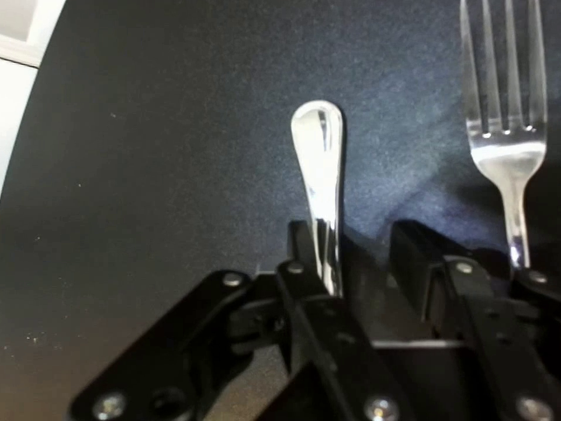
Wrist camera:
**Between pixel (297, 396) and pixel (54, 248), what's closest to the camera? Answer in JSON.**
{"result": "pixel (297, 396)"}

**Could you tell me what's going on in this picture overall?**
A black mechanical gripper reaches in from the bottom over a dark surface. A shiny metal fork lies on the right, and a rounded metal handle, partly hidden by the gripper, lies near the middle. Something white shows in the top left corner.

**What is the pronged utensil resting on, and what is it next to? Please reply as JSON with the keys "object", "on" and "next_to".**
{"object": "fork", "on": "dark surface", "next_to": "shiny metal handle"}

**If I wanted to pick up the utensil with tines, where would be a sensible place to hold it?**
By its handle, away from the tines.

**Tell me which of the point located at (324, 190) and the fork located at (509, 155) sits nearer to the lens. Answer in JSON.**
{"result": "fork"}

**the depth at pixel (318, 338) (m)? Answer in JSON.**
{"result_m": 0.090}

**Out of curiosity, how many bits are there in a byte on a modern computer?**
Eight bits.

